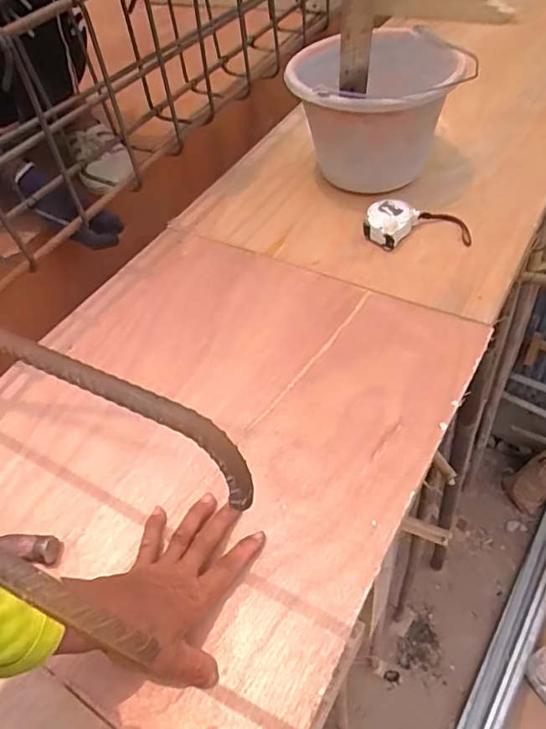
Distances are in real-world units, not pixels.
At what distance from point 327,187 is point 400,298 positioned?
0.901 feet

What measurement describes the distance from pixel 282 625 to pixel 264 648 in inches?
0.90

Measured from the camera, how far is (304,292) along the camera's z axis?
70.8 cm

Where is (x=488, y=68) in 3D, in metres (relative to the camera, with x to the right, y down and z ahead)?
(0.466, -0.640, 1.137)

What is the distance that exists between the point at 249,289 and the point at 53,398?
286 millimetres

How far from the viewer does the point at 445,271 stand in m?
0.711

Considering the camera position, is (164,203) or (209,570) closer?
(209,570)

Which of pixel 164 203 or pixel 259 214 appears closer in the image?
pixel 259 214

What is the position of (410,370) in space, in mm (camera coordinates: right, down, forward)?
(159, 7, 608)

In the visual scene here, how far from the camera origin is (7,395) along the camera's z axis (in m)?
0.638

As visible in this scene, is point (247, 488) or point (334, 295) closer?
point (247, 488)

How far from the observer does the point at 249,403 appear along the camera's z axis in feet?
1.934

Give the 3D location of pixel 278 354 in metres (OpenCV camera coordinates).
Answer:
(0.007, -0.013, 0.635)

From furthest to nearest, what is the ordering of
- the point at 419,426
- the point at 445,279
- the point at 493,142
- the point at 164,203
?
1. the point at 164,203
2. the point at 493,142
3. the point at 445,279
4. the point at 419,426

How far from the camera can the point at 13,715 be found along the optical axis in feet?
1.417

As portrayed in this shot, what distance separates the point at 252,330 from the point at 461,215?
36.9 cm

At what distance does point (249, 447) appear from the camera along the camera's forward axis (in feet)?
1.825

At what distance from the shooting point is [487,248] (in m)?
0.727

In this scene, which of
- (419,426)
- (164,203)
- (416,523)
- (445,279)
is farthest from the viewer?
(416,523)

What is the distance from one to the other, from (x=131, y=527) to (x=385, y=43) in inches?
30.91

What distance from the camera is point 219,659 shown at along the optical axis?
43.7 centimetres

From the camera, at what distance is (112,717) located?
421 millimetres

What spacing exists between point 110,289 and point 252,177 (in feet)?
1.067
